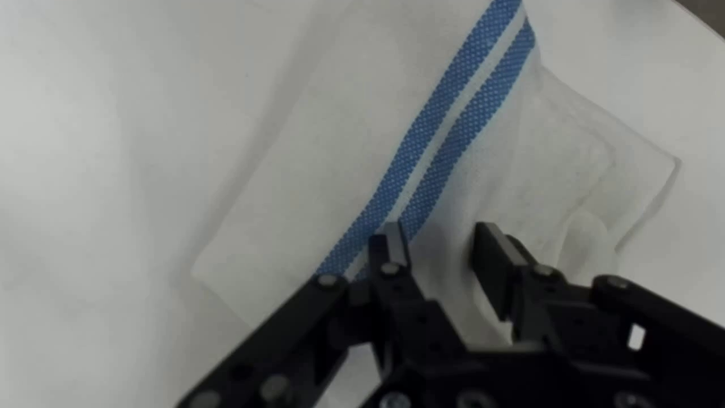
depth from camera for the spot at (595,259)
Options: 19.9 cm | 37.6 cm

19.9 cm

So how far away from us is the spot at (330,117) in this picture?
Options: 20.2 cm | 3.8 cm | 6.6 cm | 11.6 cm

20.2 cm

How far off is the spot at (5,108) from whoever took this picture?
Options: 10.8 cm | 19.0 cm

19.0 cm

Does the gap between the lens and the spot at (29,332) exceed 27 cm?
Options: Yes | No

No

